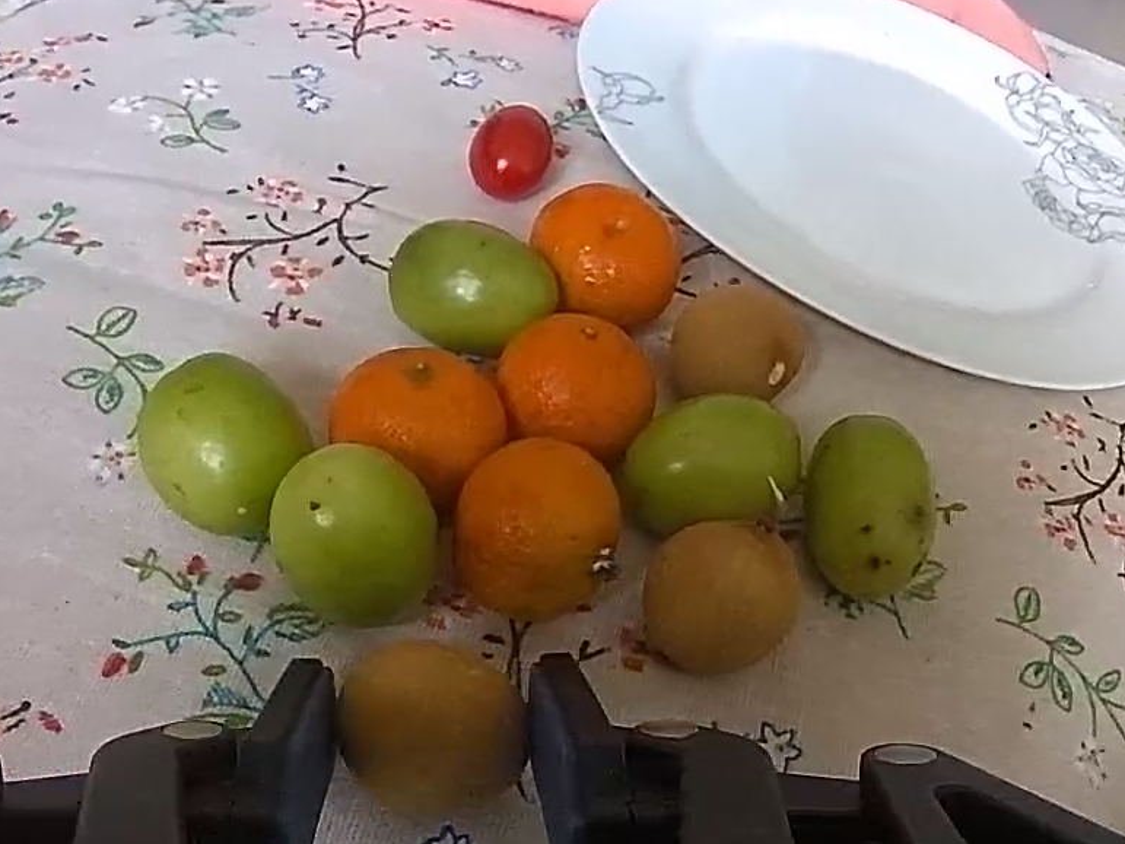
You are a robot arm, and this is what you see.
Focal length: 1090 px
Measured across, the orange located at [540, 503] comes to 1.1 inches.
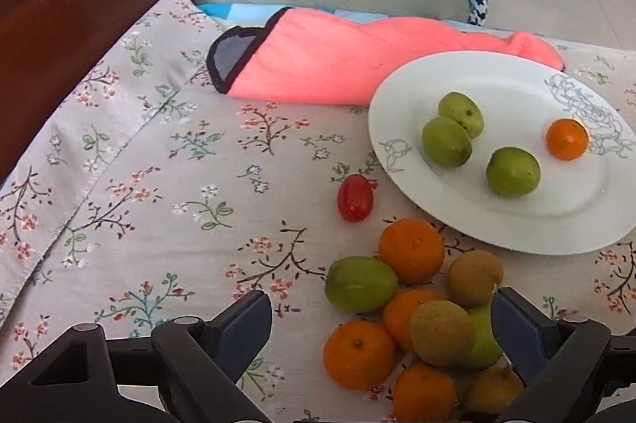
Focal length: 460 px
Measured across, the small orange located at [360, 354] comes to 1.2 inches.
